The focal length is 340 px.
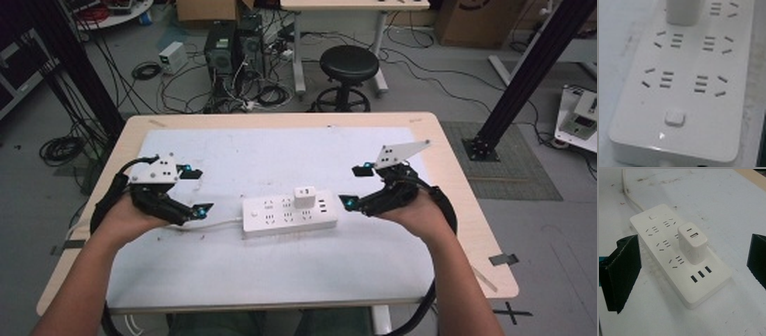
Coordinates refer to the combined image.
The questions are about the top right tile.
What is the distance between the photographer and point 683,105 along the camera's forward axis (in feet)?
0.804

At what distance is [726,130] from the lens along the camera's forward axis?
23.2 centimetres

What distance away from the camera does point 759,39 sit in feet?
1.089

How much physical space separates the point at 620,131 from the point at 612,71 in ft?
0.303

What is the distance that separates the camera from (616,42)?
1.085 feet

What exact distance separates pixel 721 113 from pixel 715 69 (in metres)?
0.041

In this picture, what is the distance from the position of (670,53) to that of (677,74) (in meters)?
0.023

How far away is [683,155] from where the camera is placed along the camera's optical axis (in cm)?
21.9

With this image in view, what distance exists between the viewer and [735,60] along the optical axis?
0.275 m

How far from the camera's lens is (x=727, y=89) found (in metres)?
0.255

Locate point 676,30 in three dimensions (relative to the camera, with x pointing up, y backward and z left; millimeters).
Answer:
(44, -297, 7)

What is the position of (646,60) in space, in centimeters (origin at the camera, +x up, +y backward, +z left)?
(1.9, -27.4, 2.9)

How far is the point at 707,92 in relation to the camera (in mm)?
253

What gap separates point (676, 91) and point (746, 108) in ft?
0.203
